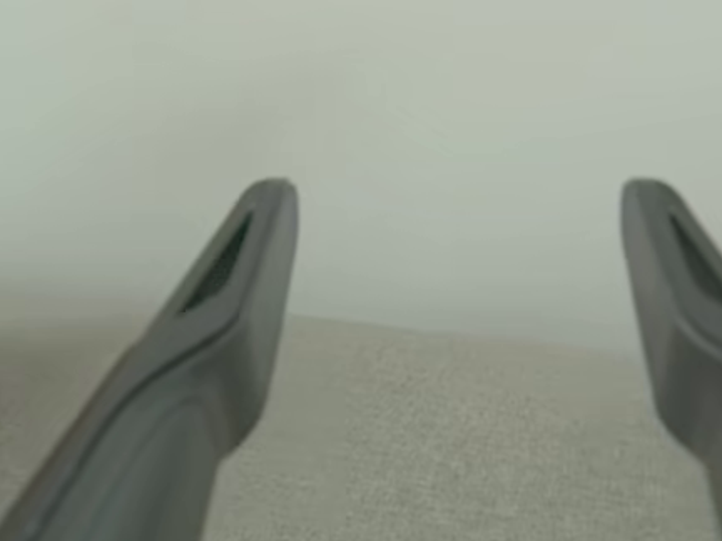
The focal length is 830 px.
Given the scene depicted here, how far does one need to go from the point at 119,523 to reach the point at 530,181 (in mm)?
539

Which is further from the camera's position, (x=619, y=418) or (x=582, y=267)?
(x=582, y=267)

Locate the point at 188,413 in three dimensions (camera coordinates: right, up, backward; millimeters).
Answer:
(-16, -13, -82)

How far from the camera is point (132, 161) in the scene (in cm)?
72.1

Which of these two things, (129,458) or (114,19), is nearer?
(129,458)

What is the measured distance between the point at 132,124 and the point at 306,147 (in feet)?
0.535

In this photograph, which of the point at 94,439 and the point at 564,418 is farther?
the point at 564,418

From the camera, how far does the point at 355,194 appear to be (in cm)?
64.7

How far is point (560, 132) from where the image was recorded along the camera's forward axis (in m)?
0.562

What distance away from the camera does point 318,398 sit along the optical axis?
16.52 inches

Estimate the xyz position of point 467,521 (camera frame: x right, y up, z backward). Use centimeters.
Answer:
(4.2, -9.6, -32.6)

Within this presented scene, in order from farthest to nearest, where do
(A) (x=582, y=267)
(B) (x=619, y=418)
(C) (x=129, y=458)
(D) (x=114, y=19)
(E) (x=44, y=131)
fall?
(E) (x=44, y=131) > (D) (x=114, y=19) > (A) (x=582, y=267) > (B) (x=619, y=418) > (C) (x=129, y=458)

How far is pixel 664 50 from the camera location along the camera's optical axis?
51.0 centimetres

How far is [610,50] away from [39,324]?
40.4 cm

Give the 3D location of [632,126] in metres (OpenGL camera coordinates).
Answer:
(0.187, 0.099, -0.539)

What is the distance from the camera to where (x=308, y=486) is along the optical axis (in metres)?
0.356

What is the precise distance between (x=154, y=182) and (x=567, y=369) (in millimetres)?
428

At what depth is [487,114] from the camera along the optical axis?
57.7cm

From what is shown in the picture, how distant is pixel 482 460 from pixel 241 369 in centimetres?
28.8

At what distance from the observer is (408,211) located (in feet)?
2.084

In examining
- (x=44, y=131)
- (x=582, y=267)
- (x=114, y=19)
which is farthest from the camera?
(x=44, y=131)

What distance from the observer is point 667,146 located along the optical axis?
53.5 centimetres

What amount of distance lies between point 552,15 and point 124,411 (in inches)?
20.04
